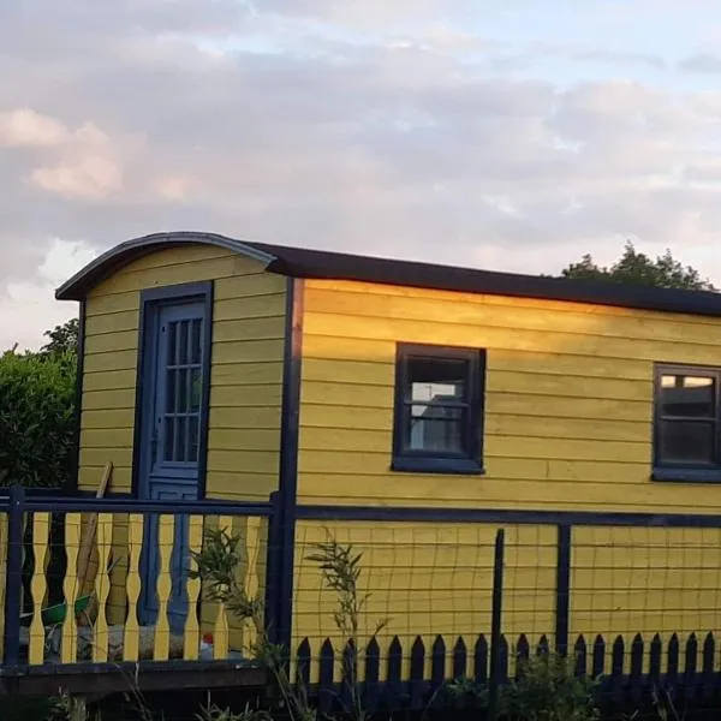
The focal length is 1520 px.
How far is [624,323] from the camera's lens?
34.5ft

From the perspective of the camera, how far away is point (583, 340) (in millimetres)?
10359

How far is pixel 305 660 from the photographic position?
887cm

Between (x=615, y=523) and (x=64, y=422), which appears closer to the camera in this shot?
(x=615, y=523)

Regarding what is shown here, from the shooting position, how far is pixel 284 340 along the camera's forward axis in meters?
9.30

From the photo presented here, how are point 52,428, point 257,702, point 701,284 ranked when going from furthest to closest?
point 701,284 > point 52,428 > point 257,702

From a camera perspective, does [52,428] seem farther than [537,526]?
Yes

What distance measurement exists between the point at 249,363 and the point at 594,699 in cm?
305

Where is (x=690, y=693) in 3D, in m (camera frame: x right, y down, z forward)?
(2.20, 2.23, 10.14)

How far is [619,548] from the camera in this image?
33.5 feet

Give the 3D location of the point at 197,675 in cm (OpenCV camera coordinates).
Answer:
(-92, 178, 859)

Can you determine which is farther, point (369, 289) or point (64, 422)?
point (64, 422)

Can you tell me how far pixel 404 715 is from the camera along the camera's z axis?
945 centimetres

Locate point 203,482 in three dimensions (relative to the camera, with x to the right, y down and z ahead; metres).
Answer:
(-1.04, 0.81, 10.05)

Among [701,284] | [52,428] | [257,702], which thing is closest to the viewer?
[257,702]

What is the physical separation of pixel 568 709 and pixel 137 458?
494 centimetres

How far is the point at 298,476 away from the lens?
9.23 meters

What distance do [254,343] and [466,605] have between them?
84.6 inches

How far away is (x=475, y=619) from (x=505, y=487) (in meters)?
0.92

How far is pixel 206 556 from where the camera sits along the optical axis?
5586 mm

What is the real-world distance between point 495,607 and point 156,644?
194 cm

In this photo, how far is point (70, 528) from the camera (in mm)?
8211

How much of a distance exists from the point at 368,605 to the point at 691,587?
256 centimetres
